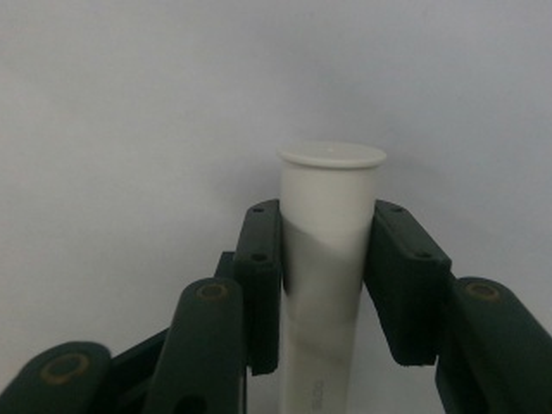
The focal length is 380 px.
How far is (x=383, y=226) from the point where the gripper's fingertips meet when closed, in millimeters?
31

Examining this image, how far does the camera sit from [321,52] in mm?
129

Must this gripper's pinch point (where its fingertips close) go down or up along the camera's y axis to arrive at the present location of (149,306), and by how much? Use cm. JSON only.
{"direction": "down", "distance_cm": 2.8}

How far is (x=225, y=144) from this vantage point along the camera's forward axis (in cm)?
12.8

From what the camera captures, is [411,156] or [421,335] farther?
[411,156]

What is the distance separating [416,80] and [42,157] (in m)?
0.130

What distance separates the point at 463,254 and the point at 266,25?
0.107m

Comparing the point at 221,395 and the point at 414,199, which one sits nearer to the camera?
the point at 221,395

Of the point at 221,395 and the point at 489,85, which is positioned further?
the point at 489,85

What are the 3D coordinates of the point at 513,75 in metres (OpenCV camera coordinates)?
(0.086, -0.048, 0.133)

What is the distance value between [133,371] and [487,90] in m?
0.141

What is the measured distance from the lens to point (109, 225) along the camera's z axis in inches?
5.00

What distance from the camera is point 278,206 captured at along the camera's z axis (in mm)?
100

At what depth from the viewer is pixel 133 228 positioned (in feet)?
0.419

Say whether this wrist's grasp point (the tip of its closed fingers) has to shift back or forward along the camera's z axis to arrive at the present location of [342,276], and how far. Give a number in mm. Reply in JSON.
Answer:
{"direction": "back", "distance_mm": 26}

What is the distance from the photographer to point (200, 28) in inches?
4.95

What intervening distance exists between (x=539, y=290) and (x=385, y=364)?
0.214 feet

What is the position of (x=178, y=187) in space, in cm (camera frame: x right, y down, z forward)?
(-3.3, -0.7, 12.8)

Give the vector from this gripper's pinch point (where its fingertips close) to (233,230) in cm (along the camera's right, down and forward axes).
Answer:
(-2.5, 0.1, 1.8)

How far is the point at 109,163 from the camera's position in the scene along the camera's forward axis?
0.126 m

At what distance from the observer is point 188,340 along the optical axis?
5.6 cm

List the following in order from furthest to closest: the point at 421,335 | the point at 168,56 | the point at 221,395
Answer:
the point at 168,56 → the point at 421,335 → the point at 221,395

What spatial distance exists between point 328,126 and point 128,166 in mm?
69

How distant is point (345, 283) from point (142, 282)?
2.96 inches

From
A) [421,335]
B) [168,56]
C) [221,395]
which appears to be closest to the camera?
[221,395]

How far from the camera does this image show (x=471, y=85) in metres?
0.133

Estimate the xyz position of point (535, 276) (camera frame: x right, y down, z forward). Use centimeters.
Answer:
(9.8, 2.6, 13.9)
